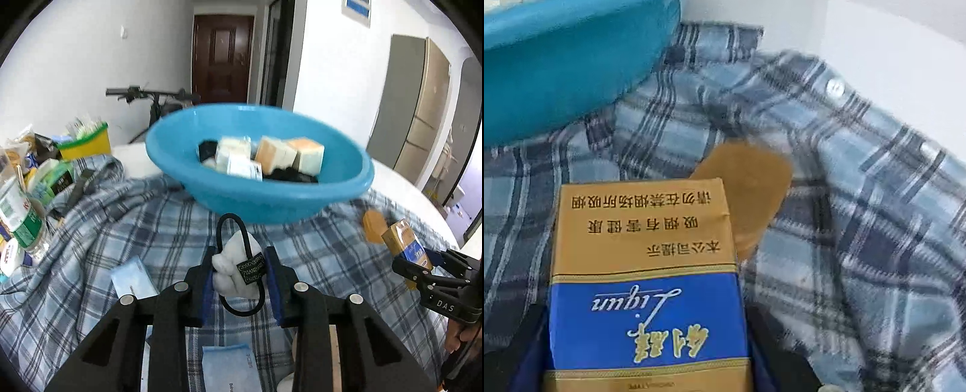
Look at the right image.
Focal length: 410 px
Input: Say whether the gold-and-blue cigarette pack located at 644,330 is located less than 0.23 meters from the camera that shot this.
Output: Yes.
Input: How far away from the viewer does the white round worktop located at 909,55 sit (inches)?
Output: The depth is 14 inches.
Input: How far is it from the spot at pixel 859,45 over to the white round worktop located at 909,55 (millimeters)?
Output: Looks like 53 millimeters.
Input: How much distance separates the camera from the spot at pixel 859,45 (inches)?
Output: Roughly 14 inches from the viewpoint.
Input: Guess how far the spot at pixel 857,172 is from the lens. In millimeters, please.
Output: Roughly 179 millimeters from the viewpoint.
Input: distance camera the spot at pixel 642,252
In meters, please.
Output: Around 0.11 meters.
